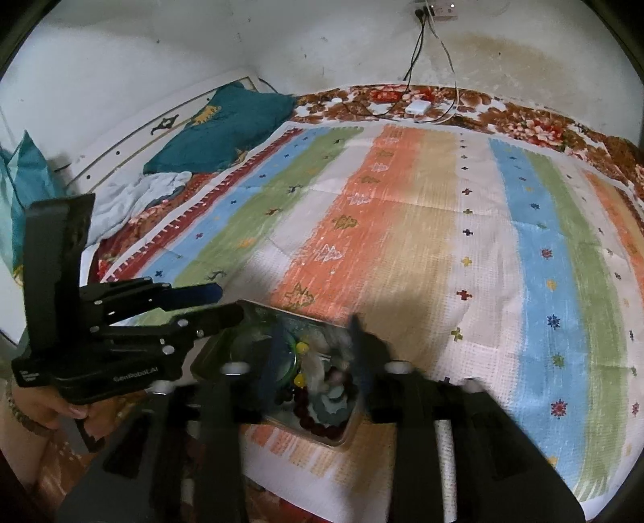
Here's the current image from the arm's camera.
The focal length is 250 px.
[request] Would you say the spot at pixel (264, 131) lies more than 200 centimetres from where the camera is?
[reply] no
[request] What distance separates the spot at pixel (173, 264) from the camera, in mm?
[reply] 398 millimetres
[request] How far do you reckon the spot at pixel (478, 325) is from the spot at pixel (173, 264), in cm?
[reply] 47.9 centimetres
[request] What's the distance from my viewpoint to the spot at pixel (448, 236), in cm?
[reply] 32.3 centimetres
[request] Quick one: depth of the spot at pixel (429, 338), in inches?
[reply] 9.1 inches
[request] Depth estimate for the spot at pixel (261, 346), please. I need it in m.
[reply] 0.091 metres
